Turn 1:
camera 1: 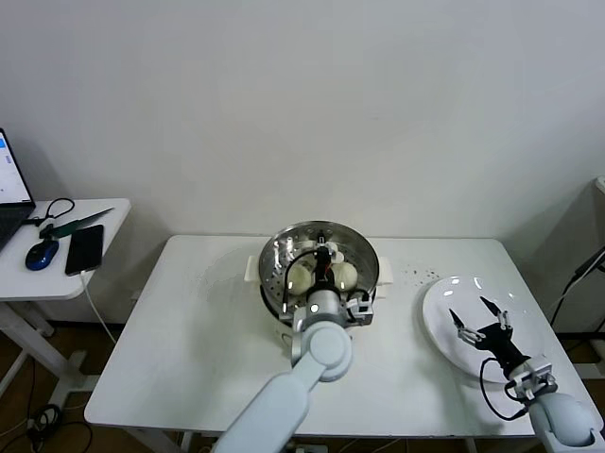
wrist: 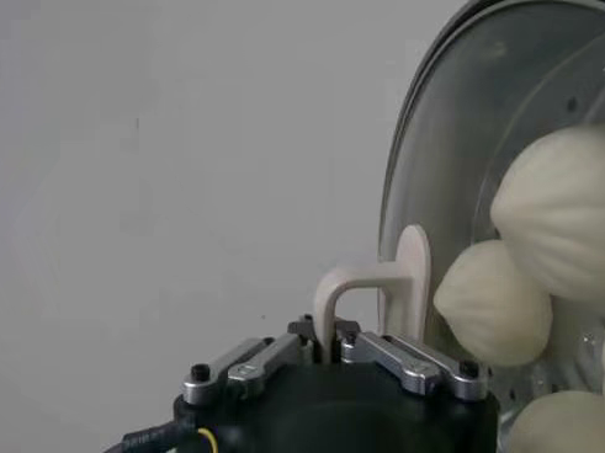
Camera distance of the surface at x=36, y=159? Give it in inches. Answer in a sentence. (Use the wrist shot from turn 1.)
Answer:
The depth is 17.7 in.
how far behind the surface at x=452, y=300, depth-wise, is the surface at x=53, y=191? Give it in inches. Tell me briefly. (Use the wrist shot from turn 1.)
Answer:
Around 8.0 in deeper.
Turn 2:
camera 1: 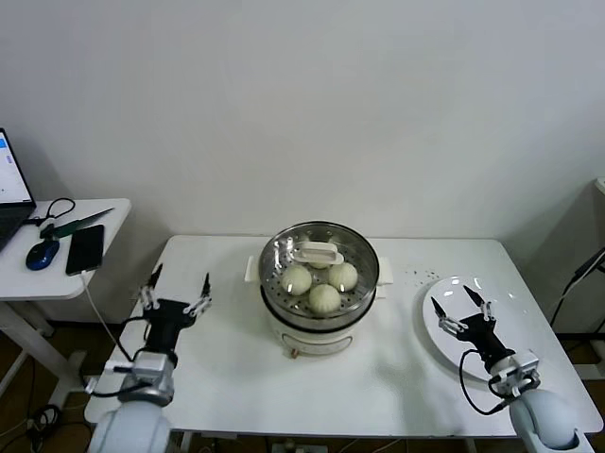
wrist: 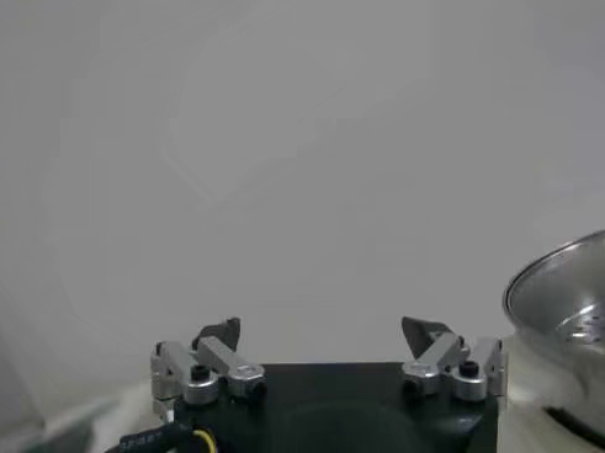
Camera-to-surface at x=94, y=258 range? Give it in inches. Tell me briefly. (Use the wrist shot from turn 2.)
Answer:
Somewhere near 24.9 in.
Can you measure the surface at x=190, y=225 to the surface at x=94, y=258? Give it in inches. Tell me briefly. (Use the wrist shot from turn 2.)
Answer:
Somewhere around 6.5 in.
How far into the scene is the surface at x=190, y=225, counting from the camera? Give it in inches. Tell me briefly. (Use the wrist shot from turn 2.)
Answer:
Approximately 24.4 in.
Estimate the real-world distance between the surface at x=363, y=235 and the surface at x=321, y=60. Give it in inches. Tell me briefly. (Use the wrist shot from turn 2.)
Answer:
Estimated: 10.3 in.
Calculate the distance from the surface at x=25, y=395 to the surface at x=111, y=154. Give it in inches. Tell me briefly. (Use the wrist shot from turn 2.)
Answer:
~16.9 in
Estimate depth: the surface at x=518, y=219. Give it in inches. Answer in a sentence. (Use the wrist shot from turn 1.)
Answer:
It's 7.0 in away.
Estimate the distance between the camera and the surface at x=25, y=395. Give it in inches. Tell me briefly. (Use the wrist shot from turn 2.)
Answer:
Roughly 25.9 in.
